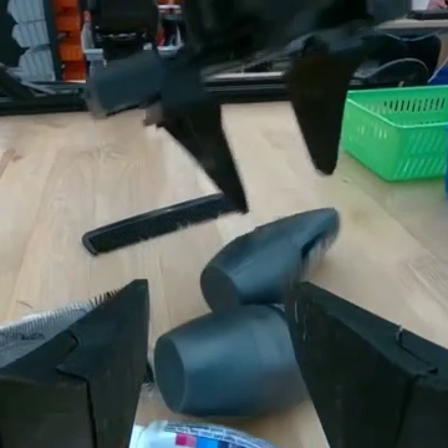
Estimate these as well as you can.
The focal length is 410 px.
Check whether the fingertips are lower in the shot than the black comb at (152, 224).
yes
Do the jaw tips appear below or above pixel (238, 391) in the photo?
above
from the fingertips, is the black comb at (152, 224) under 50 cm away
yes
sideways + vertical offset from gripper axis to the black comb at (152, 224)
left by 2.8 cm / down by 5.1 cm
